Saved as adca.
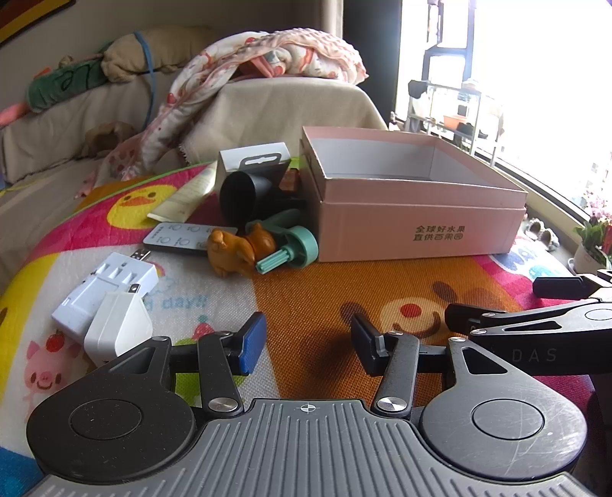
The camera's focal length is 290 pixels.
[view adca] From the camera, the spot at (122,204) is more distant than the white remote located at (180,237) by 2.5 inches.
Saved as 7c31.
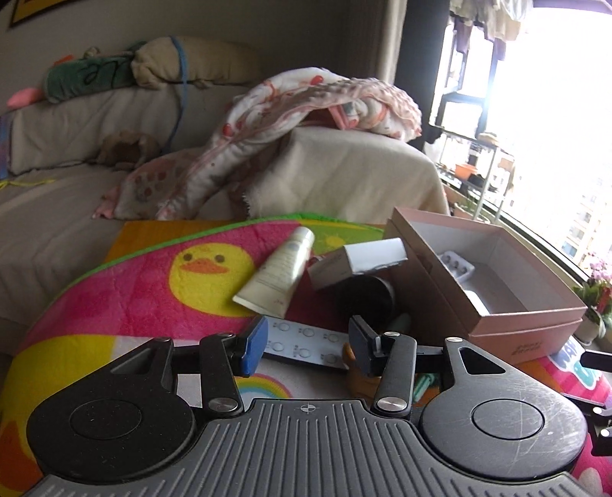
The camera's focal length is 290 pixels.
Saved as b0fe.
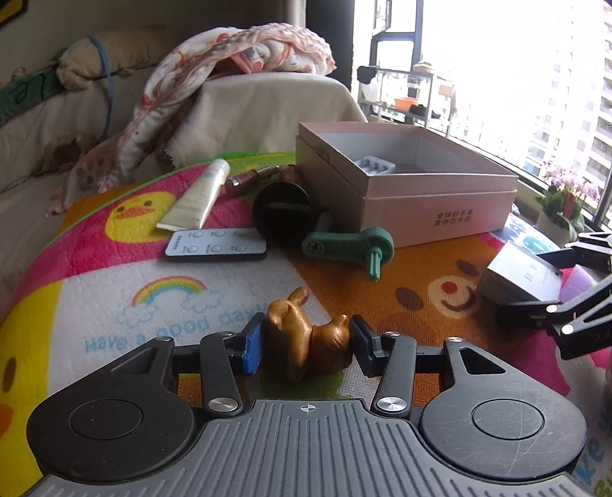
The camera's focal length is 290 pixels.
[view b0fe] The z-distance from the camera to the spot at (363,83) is 90.4 inches.
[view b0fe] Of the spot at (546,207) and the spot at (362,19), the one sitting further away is the spot at (362,19).
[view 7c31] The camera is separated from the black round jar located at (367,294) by 8.5 inches.
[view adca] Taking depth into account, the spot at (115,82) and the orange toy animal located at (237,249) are 40.9 inches apart.
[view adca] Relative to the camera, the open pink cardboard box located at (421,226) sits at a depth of 8.1 inches.
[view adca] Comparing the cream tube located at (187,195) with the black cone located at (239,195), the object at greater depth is the cream tube.
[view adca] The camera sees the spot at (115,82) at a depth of 28.5 inches.
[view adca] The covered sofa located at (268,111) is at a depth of 16.3 inches.
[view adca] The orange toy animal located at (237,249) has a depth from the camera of 7.4 inches.
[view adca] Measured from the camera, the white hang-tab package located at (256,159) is 9.6 inches away.
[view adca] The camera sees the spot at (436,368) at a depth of 3.5 inches.
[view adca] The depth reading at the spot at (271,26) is 34.2 inches.
